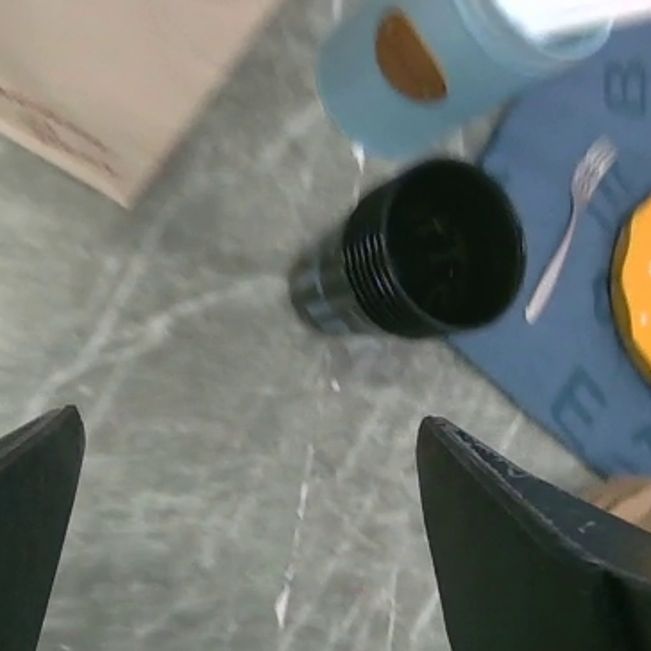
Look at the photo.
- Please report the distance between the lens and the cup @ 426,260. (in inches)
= 16.0
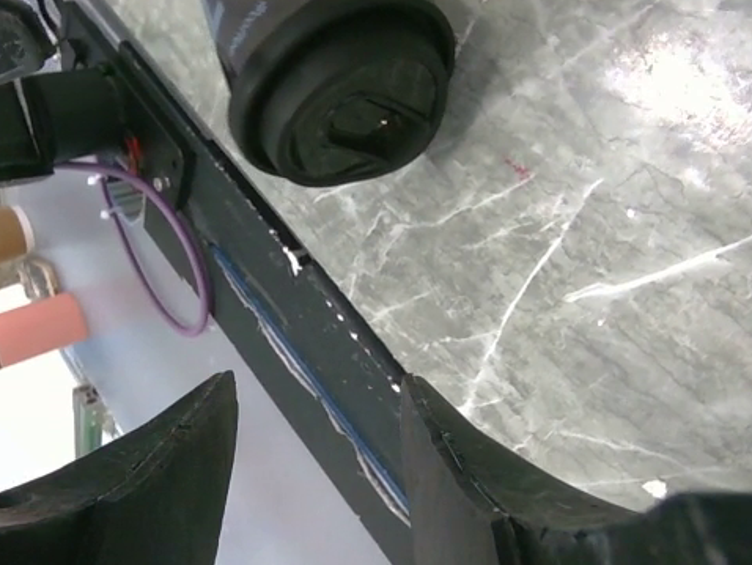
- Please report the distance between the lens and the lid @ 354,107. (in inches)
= 8.6
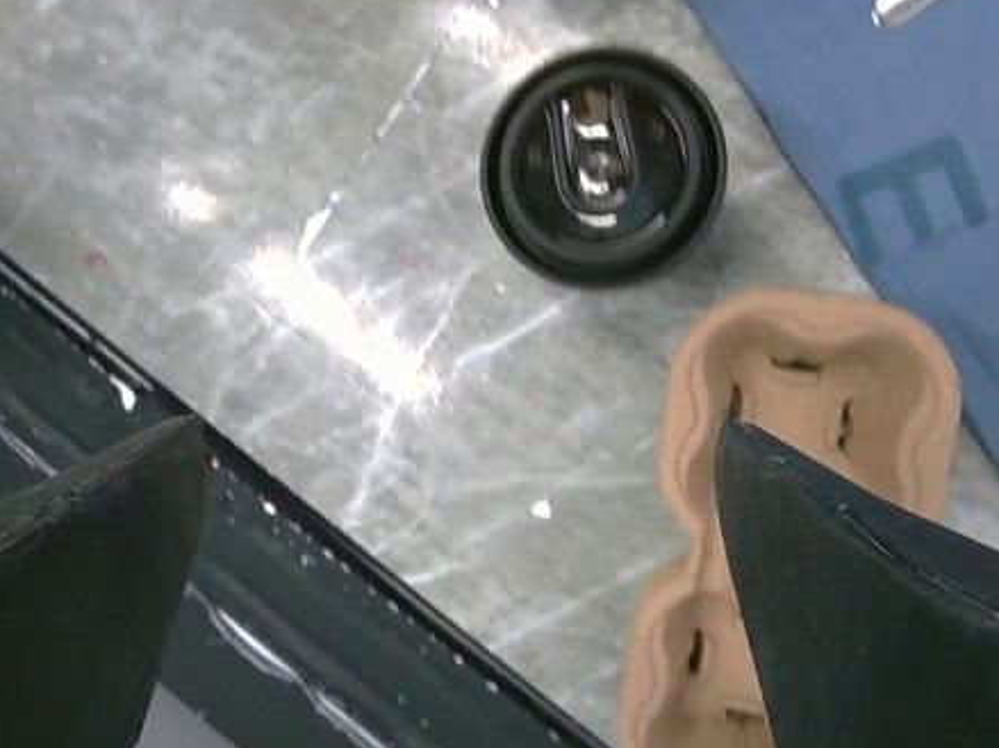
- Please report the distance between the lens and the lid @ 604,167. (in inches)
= 12.4
